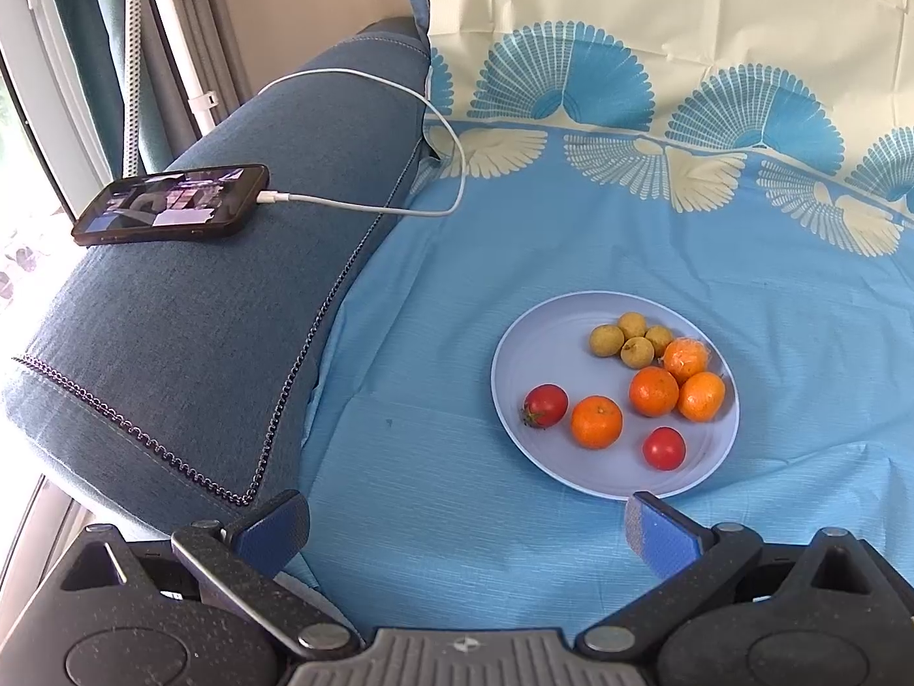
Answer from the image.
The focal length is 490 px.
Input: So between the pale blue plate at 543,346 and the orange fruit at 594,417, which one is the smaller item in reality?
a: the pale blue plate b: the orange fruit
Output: b
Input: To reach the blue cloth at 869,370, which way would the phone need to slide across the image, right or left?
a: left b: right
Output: b
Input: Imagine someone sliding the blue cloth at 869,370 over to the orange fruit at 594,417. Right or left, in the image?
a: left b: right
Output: a
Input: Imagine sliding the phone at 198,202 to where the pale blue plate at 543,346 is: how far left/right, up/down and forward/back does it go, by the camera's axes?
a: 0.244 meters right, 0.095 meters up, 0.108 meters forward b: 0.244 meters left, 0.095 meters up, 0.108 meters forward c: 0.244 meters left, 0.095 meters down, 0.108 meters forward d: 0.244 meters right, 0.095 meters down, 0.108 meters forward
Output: d
